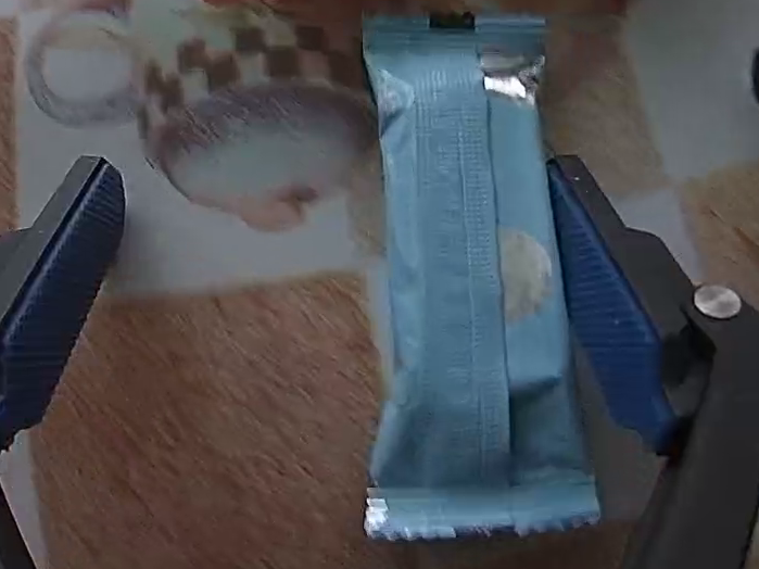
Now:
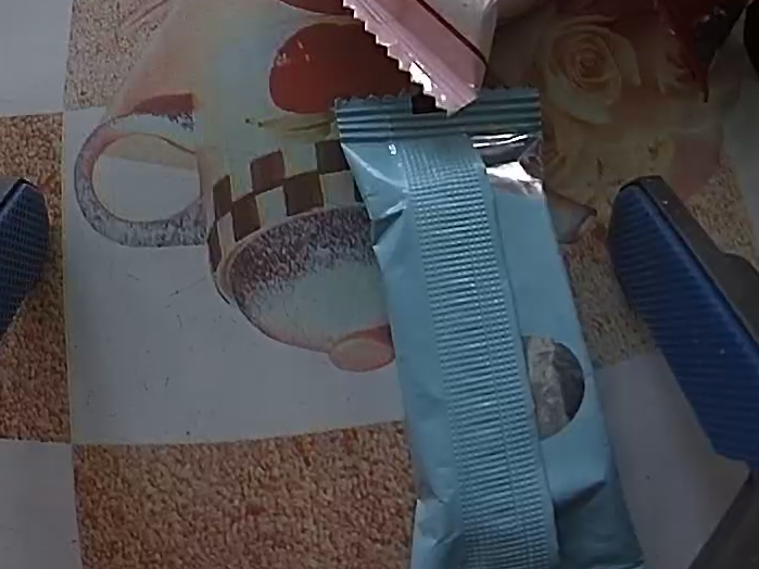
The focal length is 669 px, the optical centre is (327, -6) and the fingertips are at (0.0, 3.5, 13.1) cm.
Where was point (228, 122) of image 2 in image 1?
[158, 14]
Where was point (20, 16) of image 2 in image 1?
out of view
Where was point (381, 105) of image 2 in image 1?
out of view
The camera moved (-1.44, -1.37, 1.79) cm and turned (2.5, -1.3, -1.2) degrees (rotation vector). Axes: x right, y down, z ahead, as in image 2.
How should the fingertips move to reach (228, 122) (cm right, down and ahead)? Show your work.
Match in image 1: (158, 14)
Lens distortion: small
Without the rotation = (158, 14) rotated by (-2.5, 1.3, 1.2) degrees = (173, 40)
Shift in y = 40 - 122 = -82 px
Pixels from centre = 40 - (-6) = 46 px
Depth = (focal length * move down - pixels from centre * move ahead) / shift = (669 * (-1.37) - 46 * 1.79) / (-82) = (-916.53 - 82.34) / (-82) = -998.87 / (-82) = 12.2 cm
Right of the camera = (x - centre x) * depth / focal length = (228 - 327) * 12.2 / 669 = -1.8 cm
Down from the camera = (y - centre y) * depth / focal length = (122 - (-6)) * 12.2 / 669 = 2.3 cm
Offset = (right, down, depth) - fingertips = (-1.8, 2.3, 12.2) - (0.0, 3.5, 13.1) = (-1.8, -1.2, -0.9) cm
If I closed now, would that point be between the fingertips? maybe
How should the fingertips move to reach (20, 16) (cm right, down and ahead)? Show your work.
Match in image 1: out of view, so can't triangulate
Depth by eye ~ 13.4 cm
Right of the camera ~ -6.7 cm
Down from the camera ~ 0.5 cm
Offset = (right, down, depth) - fingertips = (-6.7, 0.5, 13.4) - (0.0, 3.5, 13.1) = (-6.7, -3.0, 0.3) cm
If I closed now, would that point be between the fingertips? no
